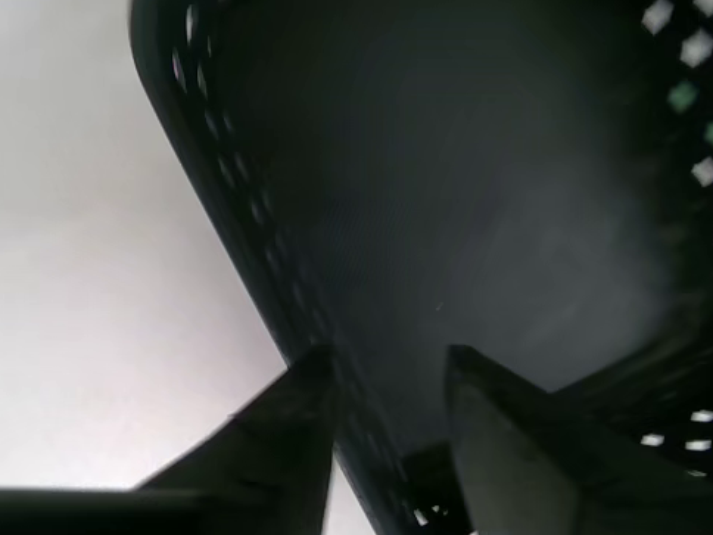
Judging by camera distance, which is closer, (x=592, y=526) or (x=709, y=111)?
(x=592, y=526)

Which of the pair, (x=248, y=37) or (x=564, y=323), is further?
(x=564, y=323)

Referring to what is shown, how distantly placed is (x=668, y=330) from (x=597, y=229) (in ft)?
0.140

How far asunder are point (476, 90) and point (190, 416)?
13.3cm

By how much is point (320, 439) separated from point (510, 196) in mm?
119

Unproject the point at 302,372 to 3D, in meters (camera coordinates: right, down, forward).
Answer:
(-0.008, 0.016, 0.089)

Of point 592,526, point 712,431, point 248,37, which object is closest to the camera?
point 592,526

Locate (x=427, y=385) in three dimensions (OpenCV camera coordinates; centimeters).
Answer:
(2.3, 3.8, 18.7)

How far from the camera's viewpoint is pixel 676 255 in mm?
184

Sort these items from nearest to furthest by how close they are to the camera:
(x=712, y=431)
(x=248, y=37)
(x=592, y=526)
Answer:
(x=592, y=526)
(x=248, y=37)
(x=712, y=431)

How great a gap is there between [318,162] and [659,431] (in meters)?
0.139

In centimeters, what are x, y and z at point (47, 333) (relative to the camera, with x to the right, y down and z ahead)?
(-9.5, 2.0, 17.3)

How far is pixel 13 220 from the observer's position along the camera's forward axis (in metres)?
0.165

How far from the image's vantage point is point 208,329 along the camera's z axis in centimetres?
17.8

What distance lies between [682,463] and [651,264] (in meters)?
0.063

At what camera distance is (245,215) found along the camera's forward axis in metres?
0.143

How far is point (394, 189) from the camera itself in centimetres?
17.3

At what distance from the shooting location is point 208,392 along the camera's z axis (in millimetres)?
182

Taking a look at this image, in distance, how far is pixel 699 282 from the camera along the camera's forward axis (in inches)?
7.35

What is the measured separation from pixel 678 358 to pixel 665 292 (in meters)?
0.023

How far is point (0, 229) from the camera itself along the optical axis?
0.165 meters

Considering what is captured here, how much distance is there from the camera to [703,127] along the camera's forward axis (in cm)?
17.0
